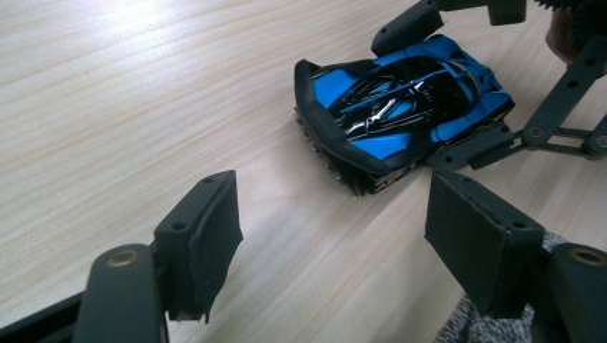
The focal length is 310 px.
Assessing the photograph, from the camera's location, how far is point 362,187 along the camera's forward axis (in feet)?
0.506

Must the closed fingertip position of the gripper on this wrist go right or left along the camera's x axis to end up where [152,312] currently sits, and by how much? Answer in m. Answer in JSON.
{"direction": "left", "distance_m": 0.035}

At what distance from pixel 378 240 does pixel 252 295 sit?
6.3 cm

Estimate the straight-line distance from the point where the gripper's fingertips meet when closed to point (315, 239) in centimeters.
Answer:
3.6

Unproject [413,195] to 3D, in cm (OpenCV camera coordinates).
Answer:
(5.8, 1.2, 16.5)

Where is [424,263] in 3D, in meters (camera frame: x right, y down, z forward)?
(0.057, 0.044, 0.147)

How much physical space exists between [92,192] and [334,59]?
0.511 feet

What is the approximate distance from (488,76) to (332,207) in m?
0.115

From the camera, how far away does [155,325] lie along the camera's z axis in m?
0.050

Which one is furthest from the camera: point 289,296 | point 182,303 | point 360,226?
point 360,226

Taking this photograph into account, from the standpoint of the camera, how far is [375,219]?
0.153 m

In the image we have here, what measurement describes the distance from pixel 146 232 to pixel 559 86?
18.5 centimetres

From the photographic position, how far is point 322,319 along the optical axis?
12.5 cm

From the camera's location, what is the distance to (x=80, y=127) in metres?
0.144

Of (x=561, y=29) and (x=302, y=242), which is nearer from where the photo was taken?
(x=302, y=242)

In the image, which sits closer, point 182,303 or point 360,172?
point 182,303

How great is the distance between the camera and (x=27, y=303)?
0.353ft

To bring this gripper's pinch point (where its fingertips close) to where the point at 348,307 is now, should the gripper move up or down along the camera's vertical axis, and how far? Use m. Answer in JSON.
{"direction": "down", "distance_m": 0.050}

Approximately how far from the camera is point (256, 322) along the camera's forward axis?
12.0 cm

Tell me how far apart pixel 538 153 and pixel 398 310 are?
0.149 metres

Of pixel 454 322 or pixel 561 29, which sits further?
pixel 561 29

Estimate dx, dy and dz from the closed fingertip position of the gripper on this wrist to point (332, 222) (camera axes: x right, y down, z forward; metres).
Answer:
(0.004, 0.016, 0.034)

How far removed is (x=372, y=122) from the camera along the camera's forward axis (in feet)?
0.487

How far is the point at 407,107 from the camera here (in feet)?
0.509

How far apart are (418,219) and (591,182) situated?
0.441 ft

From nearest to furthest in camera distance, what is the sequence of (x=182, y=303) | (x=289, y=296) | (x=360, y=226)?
(x=182, y=303) → (x=289, y=296) → (x=360, y=226)

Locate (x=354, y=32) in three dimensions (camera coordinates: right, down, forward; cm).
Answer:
(3.6, -10.1, 22.3)
